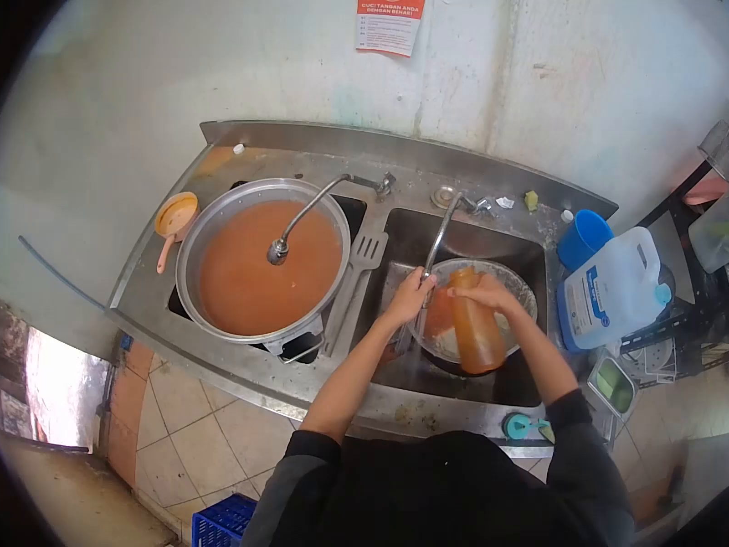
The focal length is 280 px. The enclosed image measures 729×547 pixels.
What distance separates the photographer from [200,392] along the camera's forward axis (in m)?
1.174

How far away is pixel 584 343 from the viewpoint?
0.454 meters

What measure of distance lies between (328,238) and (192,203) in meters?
0.466

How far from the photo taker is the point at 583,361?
1.647ft

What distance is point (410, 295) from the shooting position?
1.618ft

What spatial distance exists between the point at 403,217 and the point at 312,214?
0.263 meters

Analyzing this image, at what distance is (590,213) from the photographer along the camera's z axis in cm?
55.0

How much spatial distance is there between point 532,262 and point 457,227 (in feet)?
0.954

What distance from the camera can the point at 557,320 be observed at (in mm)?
563

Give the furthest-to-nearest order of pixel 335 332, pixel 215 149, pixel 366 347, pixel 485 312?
pixel 215 149 > pixel 335 332 > pixel 485 312 > pixel 366 347

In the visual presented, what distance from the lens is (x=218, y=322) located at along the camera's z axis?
0.630 meters

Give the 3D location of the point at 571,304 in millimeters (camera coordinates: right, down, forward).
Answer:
(470, 73, 513)

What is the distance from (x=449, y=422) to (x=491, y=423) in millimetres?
97

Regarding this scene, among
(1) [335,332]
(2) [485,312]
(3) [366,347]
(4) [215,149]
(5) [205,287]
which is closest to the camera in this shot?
(3) [366,347]

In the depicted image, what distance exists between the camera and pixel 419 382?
31.50 inches

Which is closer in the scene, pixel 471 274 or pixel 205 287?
pixel 471 274

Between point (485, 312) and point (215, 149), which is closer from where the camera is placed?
point (485, 312)

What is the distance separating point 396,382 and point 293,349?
384mm

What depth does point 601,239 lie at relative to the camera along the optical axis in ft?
1.711

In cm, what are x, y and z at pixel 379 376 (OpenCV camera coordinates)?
(4.0, 31.8, 82.6)

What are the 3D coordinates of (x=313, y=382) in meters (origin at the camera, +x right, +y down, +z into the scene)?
(-0.109, 0.224, 0.542)

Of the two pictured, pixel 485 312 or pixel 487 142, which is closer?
pixel 485 312

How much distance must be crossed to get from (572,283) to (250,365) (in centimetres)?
74.9
